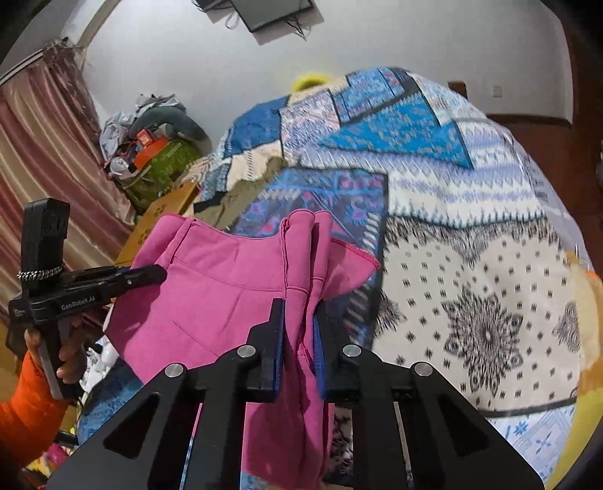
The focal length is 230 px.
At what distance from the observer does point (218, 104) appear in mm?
1354

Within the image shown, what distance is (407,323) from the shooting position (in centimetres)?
15.3

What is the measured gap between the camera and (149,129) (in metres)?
1.27

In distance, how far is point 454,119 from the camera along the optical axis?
0.984ft

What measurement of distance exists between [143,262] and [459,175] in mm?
418

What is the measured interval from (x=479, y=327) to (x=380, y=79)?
0.60 m

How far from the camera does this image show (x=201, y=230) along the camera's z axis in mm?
207

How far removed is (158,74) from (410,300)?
199.4cm

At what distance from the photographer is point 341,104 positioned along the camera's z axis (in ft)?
1.77

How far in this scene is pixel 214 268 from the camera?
0.609 feet

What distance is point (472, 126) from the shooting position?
0.901ft

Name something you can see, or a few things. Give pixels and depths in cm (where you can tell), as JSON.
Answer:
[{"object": "bedspread", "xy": [471, 283], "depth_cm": 18.6}, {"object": "orange sleeve", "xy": [26, 407]}]

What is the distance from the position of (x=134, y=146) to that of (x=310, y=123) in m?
1.58

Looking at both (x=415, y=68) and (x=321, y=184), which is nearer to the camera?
(x=321, y=184)

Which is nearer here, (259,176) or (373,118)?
(373,118)

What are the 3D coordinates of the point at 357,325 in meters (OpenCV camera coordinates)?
(0.046, 0.055, 0.161)

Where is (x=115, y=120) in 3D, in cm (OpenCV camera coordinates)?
(-152.5, -110.9, 129.7)

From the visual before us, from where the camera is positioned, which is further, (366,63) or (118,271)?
(366,63)
